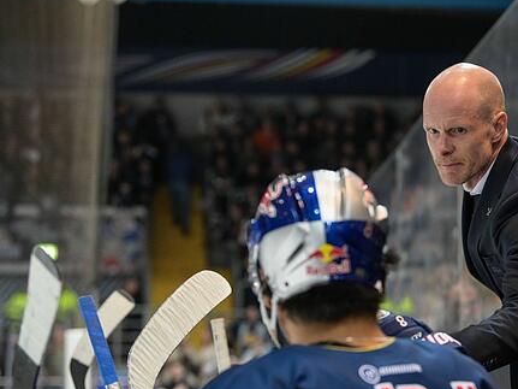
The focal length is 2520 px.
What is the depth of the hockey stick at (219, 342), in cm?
421.9
